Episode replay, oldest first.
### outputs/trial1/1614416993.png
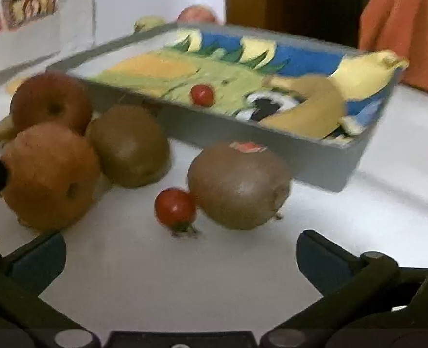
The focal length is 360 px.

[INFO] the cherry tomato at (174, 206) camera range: 22 cm
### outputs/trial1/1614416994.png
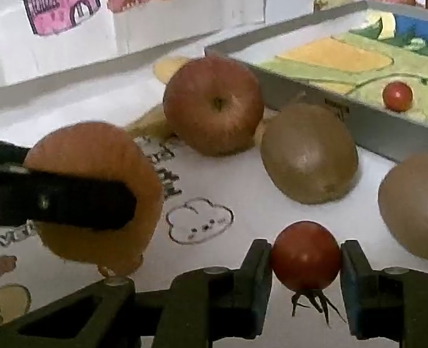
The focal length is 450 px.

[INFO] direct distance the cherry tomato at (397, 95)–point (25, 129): 34 cm
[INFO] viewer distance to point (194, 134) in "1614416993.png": 29 cm
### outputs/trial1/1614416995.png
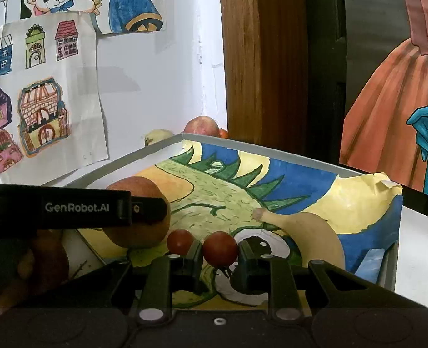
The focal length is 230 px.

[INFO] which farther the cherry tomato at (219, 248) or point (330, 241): Point (330, 241)
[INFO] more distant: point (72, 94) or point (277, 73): Point (277, 73)
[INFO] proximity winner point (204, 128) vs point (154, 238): Point (154, 238)
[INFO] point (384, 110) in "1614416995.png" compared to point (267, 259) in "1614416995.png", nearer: Point (267, 259) in "1614416995.png"
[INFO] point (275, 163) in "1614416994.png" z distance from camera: 26 cm
